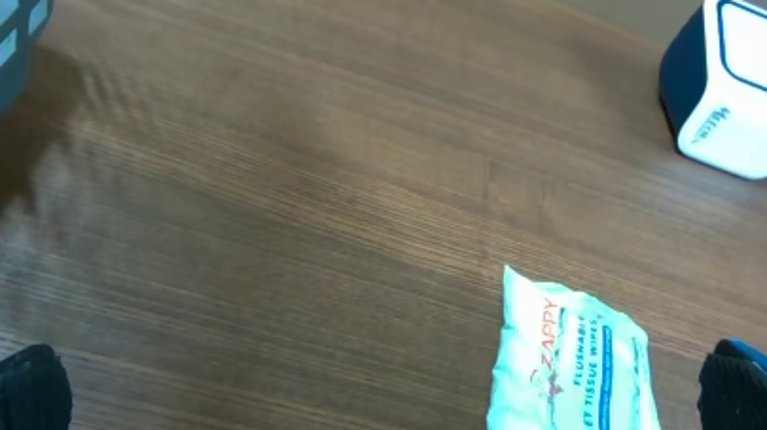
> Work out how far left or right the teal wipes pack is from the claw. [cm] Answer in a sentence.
Taken left-right from the claw, the teal wipes pack is located 7.3 centimetres right.
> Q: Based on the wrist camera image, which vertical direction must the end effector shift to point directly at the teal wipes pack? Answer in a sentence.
Aiming the end effector at the teal wipes pack requires, in the camera image, a move down.
